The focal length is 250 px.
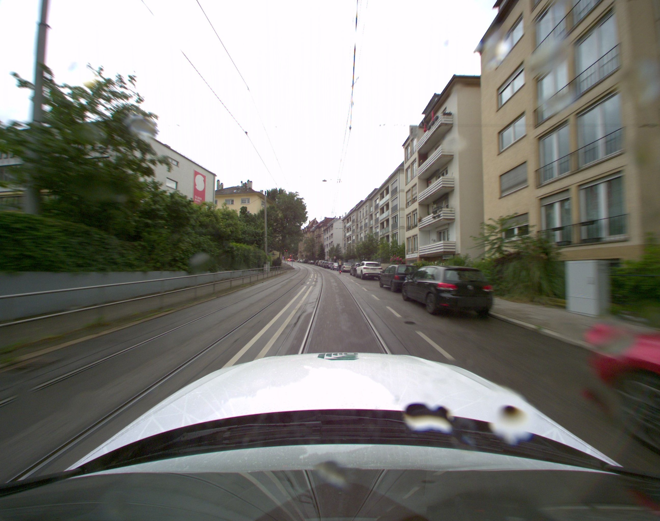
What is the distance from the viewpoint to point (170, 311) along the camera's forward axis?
24.5ft

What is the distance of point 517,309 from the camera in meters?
7.43

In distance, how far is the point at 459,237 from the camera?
20276 millimetres

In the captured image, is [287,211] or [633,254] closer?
[633,254]

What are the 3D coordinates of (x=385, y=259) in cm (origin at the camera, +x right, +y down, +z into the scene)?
(749, 2, 3671)

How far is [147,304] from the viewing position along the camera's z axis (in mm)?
8630

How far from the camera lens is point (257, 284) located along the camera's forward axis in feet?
53.4

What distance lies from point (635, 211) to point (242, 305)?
43.1ft

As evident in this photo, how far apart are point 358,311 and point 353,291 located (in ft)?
15.7

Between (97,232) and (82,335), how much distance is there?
16.2ft

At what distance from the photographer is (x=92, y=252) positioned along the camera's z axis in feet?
26.3

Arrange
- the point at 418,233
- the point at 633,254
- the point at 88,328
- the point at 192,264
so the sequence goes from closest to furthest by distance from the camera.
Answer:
the point at 88,328 < the point at 633,254 < the point at 192,264 < the point at 418,233

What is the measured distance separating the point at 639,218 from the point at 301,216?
5702 cm

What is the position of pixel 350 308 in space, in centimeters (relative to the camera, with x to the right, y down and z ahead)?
(50, 156, 785)

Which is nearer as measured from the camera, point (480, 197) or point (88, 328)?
point (88, 328)

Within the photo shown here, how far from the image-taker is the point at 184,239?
1337 cm

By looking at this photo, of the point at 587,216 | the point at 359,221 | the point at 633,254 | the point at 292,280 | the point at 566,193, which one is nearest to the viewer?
the point at 633,254

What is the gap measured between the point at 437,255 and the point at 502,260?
45.3 ft

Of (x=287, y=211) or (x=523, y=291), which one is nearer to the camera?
(x=523, y=291)

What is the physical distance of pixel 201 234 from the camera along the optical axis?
55.6ft

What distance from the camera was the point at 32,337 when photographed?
4.89m

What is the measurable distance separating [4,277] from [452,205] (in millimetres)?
24327

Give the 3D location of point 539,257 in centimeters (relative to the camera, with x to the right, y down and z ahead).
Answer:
(768, -7, 924)
